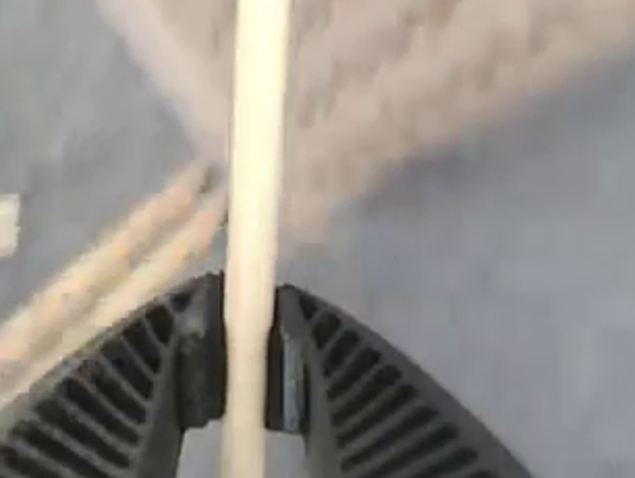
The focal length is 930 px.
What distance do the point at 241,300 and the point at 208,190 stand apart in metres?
0.148

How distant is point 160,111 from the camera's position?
0.267 metres

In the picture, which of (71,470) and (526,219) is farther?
(526,219)

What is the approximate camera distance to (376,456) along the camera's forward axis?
0.101 metres

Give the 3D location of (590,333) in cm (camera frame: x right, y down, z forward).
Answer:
(9.2, 3.2, 31.9)

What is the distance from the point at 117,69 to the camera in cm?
26.4

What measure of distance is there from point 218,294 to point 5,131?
0.141 m

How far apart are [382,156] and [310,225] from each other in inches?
2.32

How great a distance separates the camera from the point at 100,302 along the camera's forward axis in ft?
0.818

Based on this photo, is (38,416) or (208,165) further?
(208,165)

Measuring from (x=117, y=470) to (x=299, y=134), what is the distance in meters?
0.155

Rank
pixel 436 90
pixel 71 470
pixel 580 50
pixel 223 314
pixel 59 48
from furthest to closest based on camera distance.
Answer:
1. pixel 59 48
2. pixel 436 90
3. pixel 580 50
4. pixel 223 314
5. pixel 71 470

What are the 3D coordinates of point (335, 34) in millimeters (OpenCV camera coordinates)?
(4, -46, 208)

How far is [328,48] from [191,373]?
0.375 ft

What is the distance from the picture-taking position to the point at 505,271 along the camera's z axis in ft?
1.016

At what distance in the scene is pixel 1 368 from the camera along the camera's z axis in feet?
0.772

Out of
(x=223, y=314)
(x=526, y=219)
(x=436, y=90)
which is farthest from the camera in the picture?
(x=526, y=219)

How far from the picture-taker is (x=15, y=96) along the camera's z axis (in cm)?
25.0

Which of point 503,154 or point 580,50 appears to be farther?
point 503,154

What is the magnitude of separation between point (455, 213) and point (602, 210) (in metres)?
0.063

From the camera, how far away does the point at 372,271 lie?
0.287 m

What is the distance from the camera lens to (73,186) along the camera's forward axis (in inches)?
9.92

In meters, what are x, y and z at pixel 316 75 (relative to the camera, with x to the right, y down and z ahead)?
(0.000, -0.039, 0.223)
